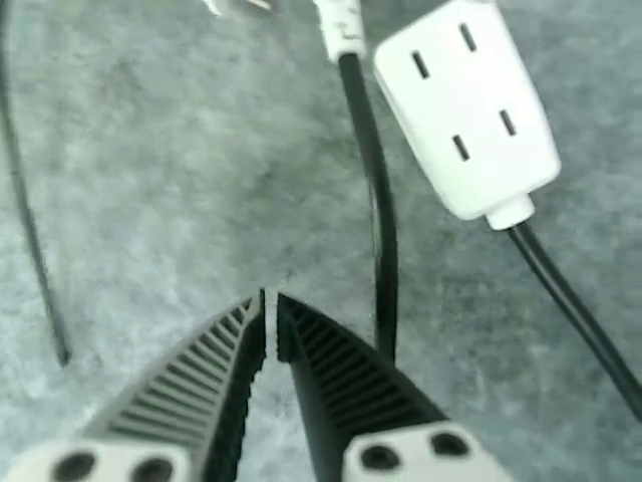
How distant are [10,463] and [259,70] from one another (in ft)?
0.56

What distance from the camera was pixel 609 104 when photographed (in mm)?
123

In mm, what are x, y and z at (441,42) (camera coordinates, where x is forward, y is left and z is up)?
(110, -30, 48)

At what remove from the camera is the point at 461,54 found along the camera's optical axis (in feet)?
0.36

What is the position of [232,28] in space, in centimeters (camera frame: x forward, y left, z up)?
(13.8, 2.6, 6.5)

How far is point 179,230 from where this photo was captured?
148 mm

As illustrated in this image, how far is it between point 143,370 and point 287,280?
0.06 m

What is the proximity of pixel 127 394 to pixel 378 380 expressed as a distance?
50mm

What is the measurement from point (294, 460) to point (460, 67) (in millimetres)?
126

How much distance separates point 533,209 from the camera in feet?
0.40

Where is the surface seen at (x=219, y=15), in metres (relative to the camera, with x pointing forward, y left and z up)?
(0.138, 0.030, 0.069)

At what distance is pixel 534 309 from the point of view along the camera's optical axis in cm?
13.1

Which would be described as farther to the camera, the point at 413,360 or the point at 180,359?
the point at 413,360

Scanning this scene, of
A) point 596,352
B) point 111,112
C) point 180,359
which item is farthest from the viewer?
point 111,112

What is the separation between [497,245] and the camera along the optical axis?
13.1cm

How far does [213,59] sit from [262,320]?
0.08m

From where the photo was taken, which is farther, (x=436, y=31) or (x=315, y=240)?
(x=315, y=240)

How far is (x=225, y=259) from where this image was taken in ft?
0.48

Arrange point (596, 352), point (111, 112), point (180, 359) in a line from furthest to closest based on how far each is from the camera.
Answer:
point (111, 112) > point (596, 352) > point (180, 359)

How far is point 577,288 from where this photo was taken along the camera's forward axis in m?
0.13

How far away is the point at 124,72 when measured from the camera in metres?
0.15

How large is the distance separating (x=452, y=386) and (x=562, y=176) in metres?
0.07

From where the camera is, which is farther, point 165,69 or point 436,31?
point 165,69
